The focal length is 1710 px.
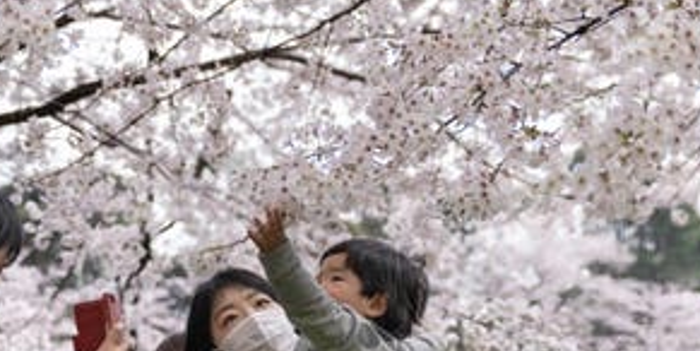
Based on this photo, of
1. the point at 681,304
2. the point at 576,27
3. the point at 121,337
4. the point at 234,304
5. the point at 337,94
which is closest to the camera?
the point at 121,337

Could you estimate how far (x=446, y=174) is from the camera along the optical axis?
5.67m

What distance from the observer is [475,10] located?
474 centimetres

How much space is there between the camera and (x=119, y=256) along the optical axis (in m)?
9.45

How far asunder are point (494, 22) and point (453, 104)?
24 cm

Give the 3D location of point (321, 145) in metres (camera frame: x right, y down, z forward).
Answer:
(-0.09, -0.09, 5.09)

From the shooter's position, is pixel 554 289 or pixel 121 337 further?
pixel 554 289

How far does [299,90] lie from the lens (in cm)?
726

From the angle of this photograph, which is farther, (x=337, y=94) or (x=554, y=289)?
(x=554, y=289)

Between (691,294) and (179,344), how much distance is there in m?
20.7

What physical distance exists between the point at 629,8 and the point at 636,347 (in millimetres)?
19445

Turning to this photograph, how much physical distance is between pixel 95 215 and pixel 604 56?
5945mm

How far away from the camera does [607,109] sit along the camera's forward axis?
4.26 meters

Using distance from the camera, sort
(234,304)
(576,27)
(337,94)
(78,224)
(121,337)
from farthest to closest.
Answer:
(78,224), (337,94), (576,27), (234,304), (121,337)

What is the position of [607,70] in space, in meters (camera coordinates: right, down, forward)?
(0.74, -0.30, 4.99)

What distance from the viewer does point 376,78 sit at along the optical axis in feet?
16.5

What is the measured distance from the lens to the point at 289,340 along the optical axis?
328cm

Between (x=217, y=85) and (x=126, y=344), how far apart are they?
4229mm

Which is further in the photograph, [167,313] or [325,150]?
[167,313]

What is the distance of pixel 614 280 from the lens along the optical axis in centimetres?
2476

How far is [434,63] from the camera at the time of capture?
4682 mm

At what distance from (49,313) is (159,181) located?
549cm

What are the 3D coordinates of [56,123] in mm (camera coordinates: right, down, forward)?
(-1283, -228, 7412)
